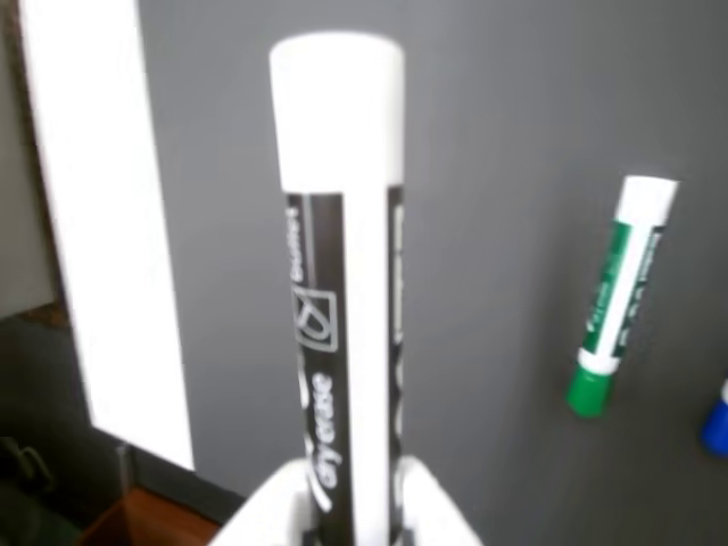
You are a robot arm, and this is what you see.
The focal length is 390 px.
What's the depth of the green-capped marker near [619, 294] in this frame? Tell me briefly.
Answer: The green-capped marker near [619, 294] sits about 16.3 cm away.
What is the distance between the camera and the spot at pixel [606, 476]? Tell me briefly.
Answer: About 21.3 cm from the camera.
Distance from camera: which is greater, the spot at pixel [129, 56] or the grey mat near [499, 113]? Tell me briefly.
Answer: The spot at pixel [129, 56], it's more distant.
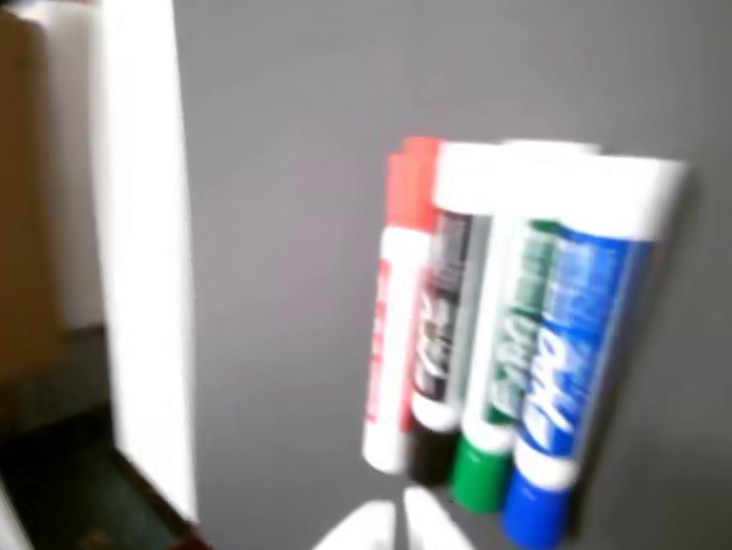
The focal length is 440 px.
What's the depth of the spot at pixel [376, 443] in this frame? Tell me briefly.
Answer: The spot at pixel [376, 443] sits about 16.6 cm away.
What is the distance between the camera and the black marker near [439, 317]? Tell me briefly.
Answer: About 13.3 cm from the camera.
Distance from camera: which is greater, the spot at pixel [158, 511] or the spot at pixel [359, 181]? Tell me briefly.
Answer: The spot at pixel [158, 511], it's more distant.
